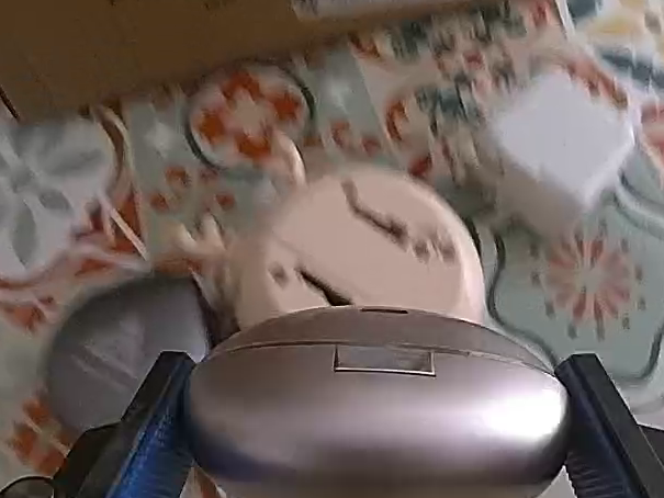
Question: Is it false that the white charger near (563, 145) sits left of the photo's centre?
Answer: Yes

Question: If a spotlight crossed the photo starting at the right edge, would it light the white charger after or before lighting the centre?
Answer: Before

